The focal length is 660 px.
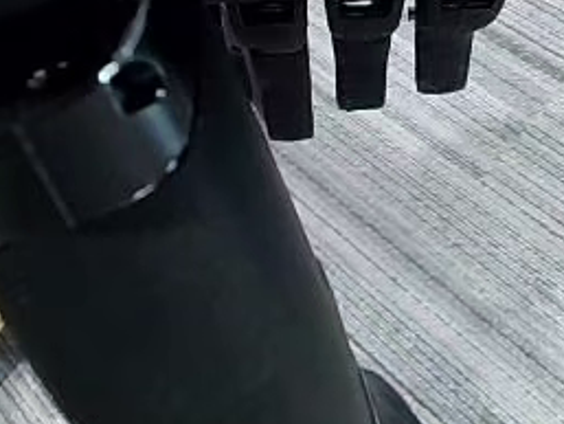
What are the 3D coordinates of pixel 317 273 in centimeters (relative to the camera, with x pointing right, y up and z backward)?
(0.4, -0.7, -8.0)

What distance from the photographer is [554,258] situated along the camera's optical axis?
1.800ft

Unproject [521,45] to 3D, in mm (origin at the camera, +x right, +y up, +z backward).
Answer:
(217, 152, -593)

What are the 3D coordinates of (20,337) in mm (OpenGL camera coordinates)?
(-27, -13, -69)

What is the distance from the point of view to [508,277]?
1.819 ft

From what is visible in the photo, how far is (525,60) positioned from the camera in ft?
1.932

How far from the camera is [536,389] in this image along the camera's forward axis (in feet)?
1.745

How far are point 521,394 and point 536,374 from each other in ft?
0.064

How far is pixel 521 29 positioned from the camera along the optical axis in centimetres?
59.7

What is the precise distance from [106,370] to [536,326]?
527 mm

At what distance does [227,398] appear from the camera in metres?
0.072

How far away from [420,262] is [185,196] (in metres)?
0.531

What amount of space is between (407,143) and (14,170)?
567mm

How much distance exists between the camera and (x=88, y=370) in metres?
0.068

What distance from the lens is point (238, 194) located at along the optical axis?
0.066m

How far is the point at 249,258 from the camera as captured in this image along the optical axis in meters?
0.068

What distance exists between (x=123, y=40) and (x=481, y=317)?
1.761ft
